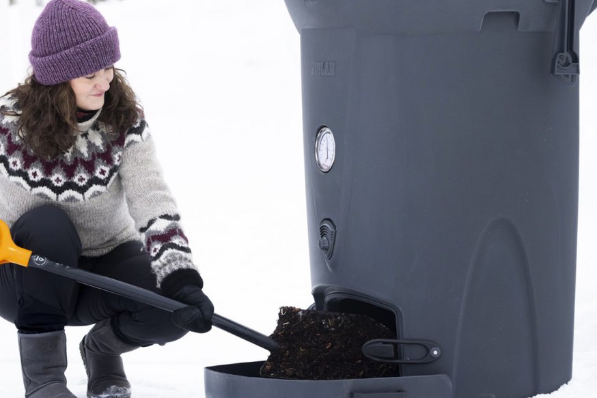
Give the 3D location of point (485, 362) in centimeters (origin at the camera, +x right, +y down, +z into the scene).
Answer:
(38, 33, 353)

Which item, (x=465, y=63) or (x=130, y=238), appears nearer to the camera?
(x=465, y=63)

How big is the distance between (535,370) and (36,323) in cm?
106

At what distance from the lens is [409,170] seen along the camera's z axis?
3.40 metres

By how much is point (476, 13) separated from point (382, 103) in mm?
259

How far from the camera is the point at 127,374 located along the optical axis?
4.59 meters

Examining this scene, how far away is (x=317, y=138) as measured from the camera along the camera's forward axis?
3668mm

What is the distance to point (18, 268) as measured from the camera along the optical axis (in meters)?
3.67

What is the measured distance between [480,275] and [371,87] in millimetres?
437

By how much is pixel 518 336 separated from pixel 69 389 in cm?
121

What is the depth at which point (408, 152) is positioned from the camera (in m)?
3.39

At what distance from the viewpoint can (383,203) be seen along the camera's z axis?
345 centimetres

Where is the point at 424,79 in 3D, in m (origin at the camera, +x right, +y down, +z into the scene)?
(0.24, -0.23, 3.36)

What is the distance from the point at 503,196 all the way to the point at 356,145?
12.3 inches

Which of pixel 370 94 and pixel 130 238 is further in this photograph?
pixel 130 238

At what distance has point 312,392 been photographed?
3387 mm

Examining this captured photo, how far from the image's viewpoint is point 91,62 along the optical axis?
370cm

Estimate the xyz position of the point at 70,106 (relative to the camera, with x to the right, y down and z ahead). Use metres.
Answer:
(-0.49, -0.20, 3.69)

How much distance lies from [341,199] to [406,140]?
0.24 metres

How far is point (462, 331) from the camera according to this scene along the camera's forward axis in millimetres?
3482
